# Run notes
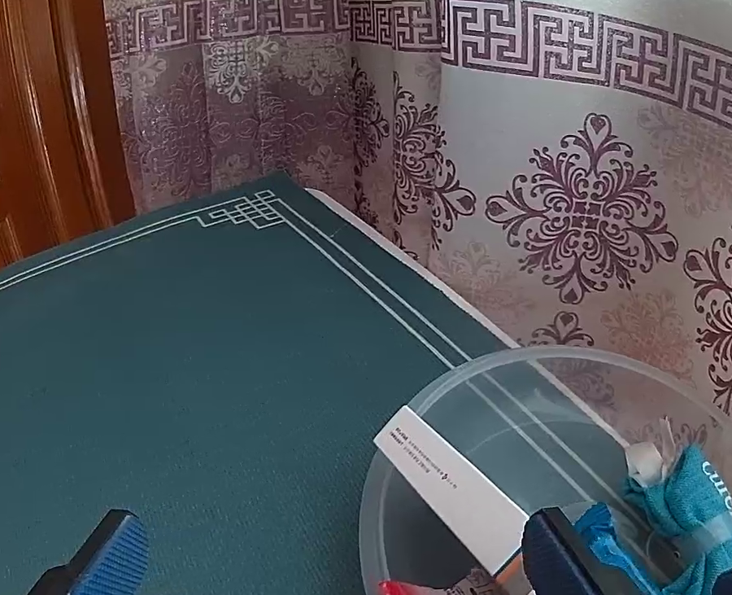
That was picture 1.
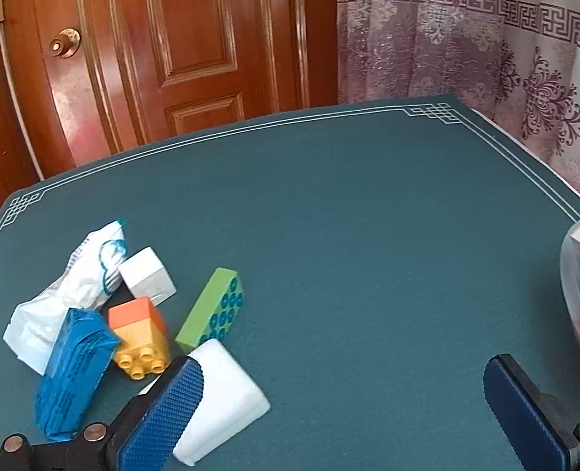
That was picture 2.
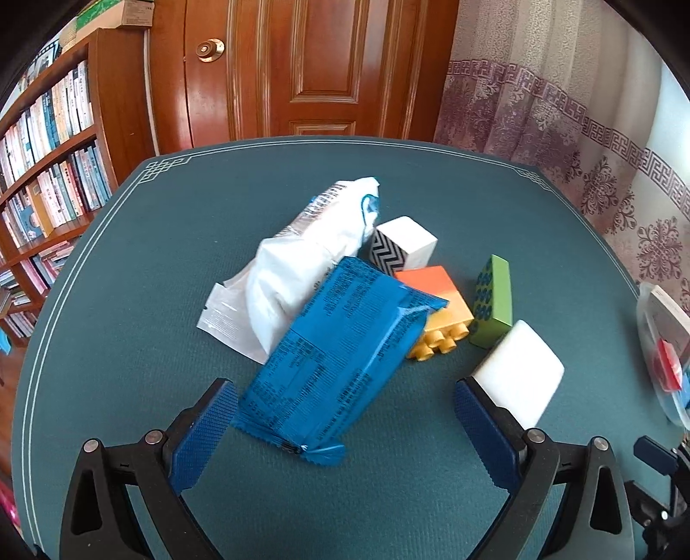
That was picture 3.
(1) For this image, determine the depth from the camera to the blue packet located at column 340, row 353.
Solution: I'd estimate 10.7 centimeters.
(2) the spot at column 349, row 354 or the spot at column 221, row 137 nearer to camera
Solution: The spot at column 349, row 354, it seems.
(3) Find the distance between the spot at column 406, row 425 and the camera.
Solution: 12.2 centimeters or so.
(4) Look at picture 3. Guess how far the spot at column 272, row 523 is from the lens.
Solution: It's 8.6 centimeters away.
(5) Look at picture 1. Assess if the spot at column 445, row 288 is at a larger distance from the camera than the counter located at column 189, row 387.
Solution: Yes
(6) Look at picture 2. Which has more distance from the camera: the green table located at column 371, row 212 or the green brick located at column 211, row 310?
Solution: That would be the green table.
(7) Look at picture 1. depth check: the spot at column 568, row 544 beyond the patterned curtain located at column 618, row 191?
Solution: No
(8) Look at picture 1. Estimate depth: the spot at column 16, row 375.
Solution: About 28.4 centimeters.
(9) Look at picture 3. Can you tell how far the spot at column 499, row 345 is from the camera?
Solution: The depth is 12.3 centimeters.
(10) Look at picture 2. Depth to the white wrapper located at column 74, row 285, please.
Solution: Close to 21.5 centimeters.
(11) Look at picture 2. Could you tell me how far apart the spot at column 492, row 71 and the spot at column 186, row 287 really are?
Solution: My estimate is 54.0 centimeters.
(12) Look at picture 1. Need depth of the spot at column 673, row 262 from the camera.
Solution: Maybe 29.8 centimeters.
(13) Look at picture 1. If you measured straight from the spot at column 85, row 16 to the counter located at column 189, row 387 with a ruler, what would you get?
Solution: Looks like 68.2 centimeters.
